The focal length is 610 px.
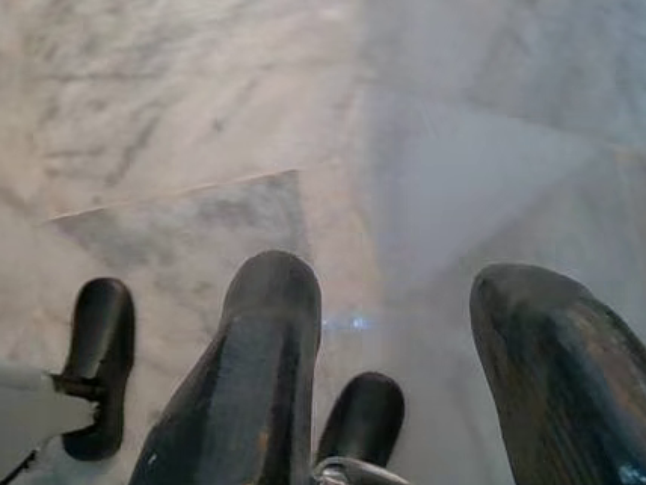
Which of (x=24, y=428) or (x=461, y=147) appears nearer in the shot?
(x=24, y=428)

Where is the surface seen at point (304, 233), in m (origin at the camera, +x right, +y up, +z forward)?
(-0.020, 0.009, 0.649)

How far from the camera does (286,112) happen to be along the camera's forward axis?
0.66 meters

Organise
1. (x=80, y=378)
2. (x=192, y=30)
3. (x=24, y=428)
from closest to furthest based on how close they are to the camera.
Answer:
(x=24, y=428)
(x=80, y=378)
(x=192, y=30)

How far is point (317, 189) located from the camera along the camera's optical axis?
65.1cm

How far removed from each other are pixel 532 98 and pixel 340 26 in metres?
0.21

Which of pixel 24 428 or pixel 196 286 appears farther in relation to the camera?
pixel 196 286

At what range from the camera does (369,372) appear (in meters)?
0.63

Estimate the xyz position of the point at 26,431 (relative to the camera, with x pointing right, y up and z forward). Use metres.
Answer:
(-0.232, -0.148, 0.469)

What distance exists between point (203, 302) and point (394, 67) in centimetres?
32.3

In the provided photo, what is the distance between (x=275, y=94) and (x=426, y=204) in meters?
0.20

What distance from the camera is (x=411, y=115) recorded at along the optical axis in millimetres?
643

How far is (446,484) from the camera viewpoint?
61.5cm

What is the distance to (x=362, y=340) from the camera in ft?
2.09

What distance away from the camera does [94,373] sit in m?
0.61

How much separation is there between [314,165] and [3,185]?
360 millimetres

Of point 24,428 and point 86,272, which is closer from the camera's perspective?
point 24,428

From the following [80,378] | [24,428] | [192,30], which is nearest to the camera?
[24,428]

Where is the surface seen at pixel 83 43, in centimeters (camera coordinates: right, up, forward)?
(-27.2, 22.6, 69.1)

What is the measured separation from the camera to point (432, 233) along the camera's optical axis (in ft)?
2.08

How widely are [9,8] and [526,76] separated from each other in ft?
1.93

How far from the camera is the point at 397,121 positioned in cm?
64.4

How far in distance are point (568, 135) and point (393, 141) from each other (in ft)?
0.58
